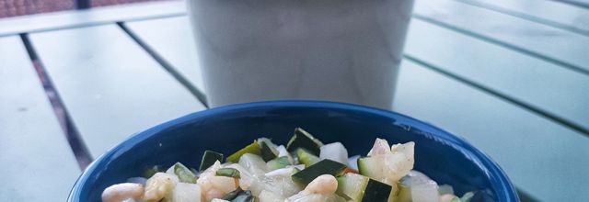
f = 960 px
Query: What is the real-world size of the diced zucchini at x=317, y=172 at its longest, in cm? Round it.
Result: It measures roughly 2 centimeters.
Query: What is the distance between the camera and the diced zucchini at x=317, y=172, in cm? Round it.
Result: Roughly 32 centimeters from the viewpoint.
